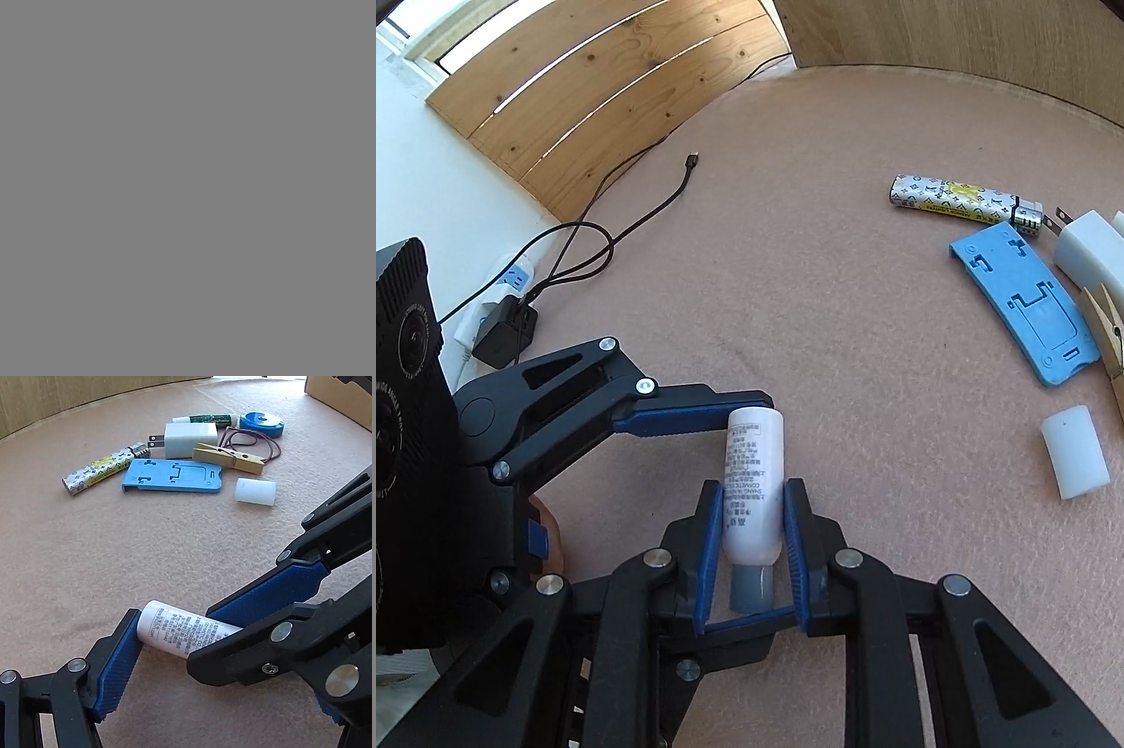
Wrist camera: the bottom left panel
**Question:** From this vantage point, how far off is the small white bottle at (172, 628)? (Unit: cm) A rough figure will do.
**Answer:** 10 centimeters

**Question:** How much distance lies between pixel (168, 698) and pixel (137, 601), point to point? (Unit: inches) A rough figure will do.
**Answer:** 2 inches

